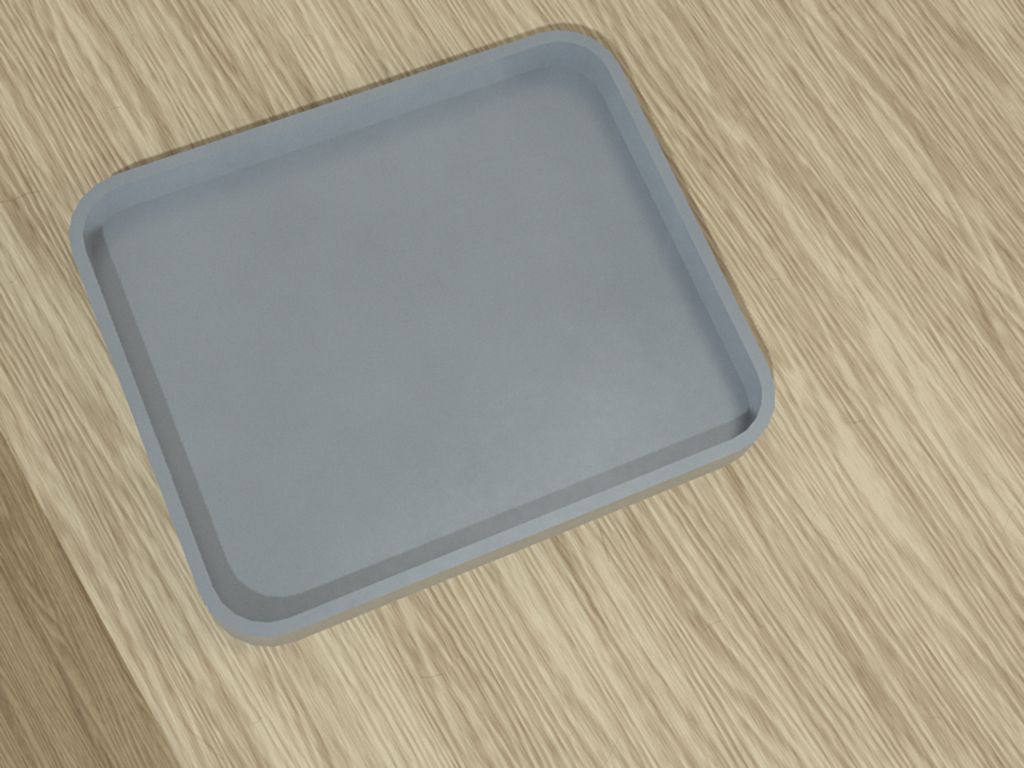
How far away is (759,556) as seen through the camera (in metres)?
0.631

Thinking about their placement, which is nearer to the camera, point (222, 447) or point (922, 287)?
point (222, 447)

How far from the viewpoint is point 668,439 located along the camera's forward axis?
64.0cm

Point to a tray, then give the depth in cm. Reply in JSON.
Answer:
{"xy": [416, 332], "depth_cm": 64.4}

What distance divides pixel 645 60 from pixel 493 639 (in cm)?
26.9

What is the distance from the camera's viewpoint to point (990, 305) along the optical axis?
676mm

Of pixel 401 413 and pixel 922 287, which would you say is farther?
pixel 922 287

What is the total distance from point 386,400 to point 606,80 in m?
0.171

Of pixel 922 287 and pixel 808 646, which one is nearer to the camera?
pixel 808 646

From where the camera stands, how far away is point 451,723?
60.0 centimetres

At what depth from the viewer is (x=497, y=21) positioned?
69.6 cm

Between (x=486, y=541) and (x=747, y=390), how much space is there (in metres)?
0.132

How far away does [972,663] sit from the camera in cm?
62.6

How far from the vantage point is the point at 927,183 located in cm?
69.1

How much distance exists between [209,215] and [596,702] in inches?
10.07

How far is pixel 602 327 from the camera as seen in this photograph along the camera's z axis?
652mm

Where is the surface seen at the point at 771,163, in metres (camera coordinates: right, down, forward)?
(0.115, -0.097, 0.687)

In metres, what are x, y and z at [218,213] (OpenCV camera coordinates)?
(-0.123, -0.071, 0.652)
